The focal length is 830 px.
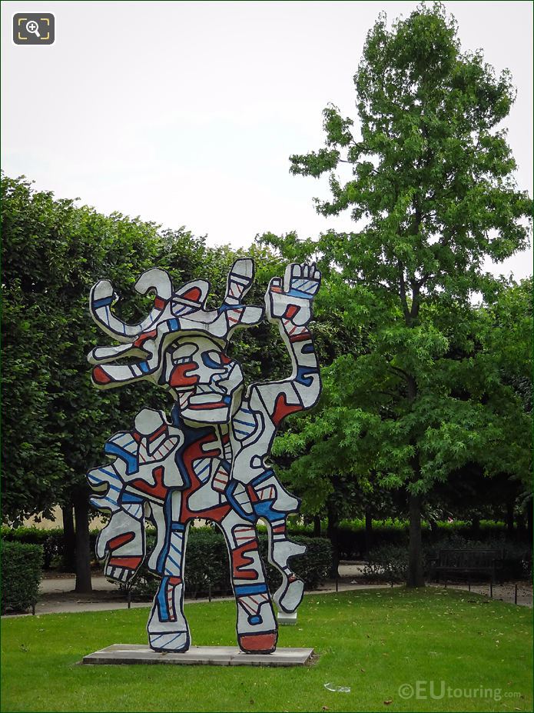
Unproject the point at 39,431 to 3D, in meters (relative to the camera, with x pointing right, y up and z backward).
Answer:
(-4.94, -1.64, -17.94)

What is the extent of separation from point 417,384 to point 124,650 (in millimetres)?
10089

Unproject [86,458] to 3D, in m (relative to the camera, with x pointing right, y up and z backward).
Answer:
(-4.24, -2.40, -19.41)

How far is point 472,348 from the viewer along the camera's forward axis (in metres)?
19.6

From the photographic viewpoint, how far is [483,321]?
20.1 meters

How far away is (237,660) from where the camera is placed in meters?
10.9

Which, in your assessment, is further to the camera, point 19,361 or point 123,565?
point 19,361

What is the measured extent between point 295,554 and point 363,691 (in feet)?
7.01

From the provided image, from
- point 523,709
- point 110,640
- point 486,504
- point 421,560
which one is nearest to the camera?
point 523,709

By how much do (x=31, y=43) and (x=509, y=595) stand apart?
17.5m

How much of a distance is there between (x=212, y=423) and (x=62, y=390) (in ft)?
28.4

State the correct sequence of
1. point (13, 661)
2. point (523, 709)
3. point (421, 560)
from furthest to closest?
point (421, 560), point (13, 661), point (523, 709)

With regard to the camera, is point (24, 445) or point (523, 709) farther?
point (24, 445)

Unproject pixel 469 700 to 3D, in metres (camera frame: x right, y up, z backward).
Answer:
(2.30, -3.90, -9.37)

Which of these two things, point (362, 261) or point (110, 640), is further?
point (362, 261)

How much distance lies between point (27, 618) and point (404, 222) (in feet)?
40.2

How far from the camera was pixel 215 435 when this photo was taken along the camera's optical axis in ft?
38.8

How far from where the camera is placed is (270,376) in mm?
23516

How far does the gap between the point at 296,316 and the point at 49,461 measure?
8445 millimetres

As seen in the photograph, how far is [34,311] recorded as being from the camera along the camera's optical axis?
1900 centimetres

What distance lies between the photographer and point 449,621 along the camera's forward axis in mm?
15398

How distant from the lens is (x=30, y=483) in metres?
17.8

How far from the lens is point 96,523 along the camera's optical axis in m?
39.2
